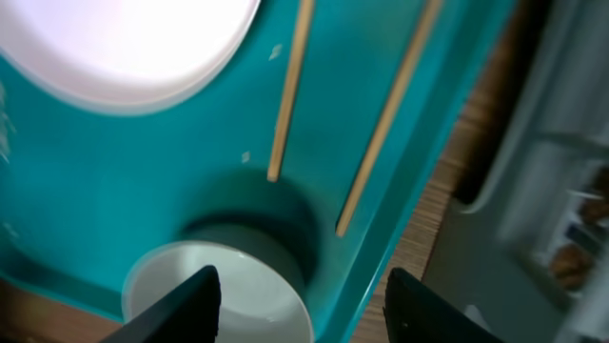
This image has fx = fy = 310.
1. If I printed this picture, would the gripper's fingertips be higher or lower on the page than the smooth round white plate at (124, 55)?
lower
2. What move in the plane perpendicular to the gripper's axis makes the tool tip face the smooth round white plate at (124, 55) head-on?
left by 4.3 inches, up by 2.2 inches
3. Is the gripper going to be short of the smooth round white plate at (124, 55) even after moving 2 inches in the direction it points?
yes
